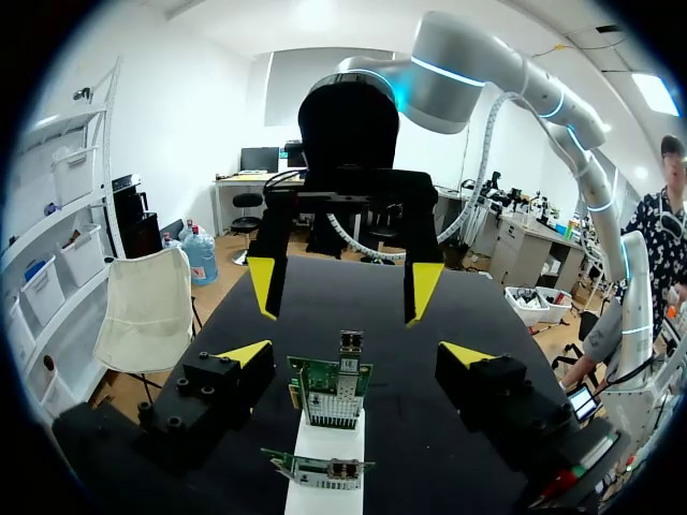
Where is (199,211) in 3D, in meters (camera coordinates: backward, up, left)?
(-2.105, 0.582, 1.777)

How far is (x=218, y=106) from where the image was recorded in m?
1.845

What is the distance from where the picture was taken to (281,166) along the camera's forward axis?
9.013 feet

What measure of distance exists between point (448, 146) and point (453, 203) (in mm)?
779

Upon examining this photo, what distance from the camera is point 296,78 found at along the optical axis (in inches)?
85.60

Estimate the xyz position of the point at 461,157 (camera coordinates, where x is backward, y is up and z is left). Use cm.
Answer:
(-251.7, 139.7, -141.7)

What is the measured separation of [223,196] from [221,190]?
10.1 cm

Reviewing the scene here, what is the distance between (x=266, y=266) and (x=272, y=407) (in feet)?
0.709

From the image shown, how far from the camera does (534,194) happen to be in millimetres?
2378

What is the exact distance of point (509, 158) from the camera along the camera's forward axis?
2.286 metres

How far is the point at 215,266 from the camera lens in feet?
5.595

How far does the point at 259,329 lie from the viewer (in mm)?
360

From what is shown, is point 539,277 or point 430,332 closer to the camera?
point 430,332

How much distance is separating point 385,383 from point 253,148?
3226 millimetres

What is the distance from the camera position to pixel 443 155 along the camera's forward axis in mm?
2535

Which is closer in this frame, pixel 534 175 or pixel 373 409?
pixel 373 409

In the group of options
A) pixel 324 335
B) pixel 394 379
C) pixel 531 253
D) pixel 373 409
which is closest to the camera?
pixel 373 409

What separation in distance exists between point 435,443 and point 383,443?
0.223ft

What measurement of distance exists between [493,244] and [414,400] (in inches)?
91.21

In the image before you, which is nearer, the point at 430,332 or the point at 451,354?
the point at 451,354

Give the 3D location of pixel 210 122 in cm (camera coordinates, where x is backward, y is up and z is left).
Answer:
(-184.2, 161.4, 165.1)

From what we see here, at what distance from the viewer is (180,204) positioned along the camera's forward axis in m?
1.784

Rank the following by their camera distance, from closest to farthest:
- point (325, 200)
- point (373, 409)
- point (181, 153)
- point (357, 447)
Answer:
point (325, 200) → point (357, 447) → point (373, 409) → point (181, 153)
